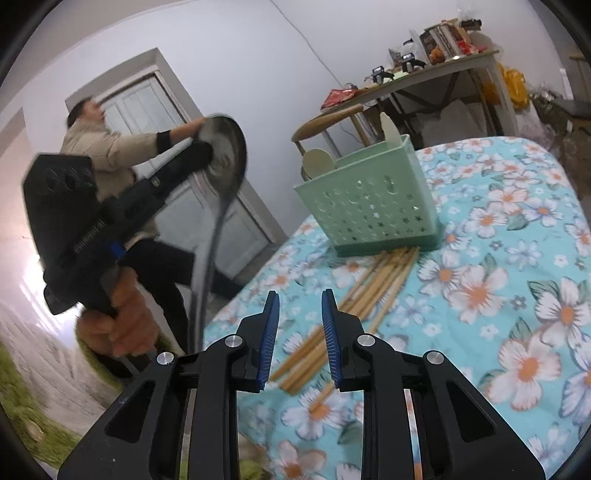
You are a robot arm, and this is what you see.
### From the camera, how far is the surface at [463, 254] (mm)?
215mm.

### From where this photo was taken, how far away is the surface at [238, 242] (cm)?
184.6cm.

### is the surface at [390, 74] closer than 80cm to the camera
No.

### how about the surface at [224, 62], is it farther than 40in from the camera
Yes.

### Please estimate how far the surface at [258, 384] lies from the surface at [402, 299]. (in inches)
8.2in.

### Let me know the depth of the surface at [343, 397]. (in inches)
6.9in.

